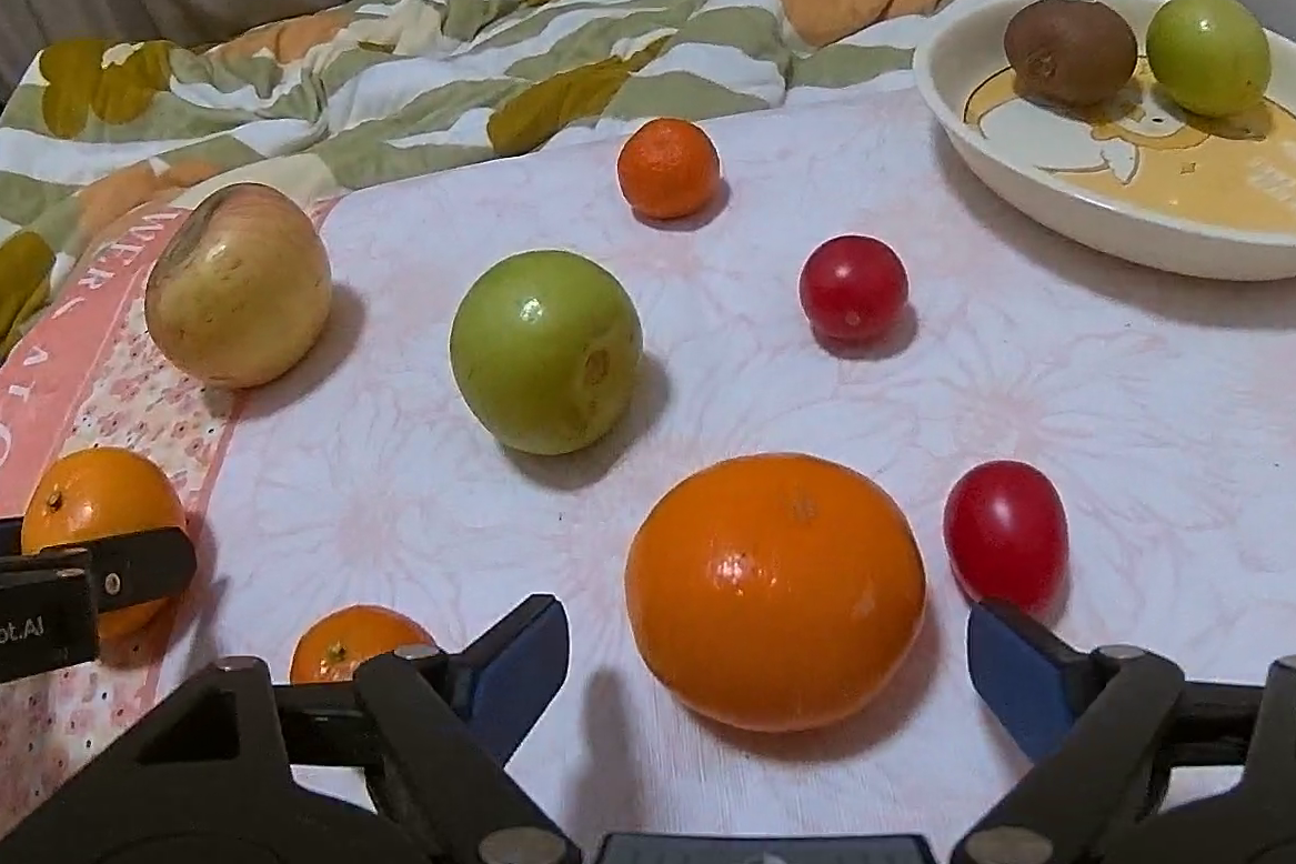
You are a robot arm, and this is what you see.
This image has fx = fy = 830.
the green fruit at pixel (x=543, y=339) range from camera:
0.193 m.
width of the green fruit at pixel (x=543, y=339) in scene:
0.049 m.
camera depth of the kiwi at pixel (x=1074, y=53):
0.287 m.
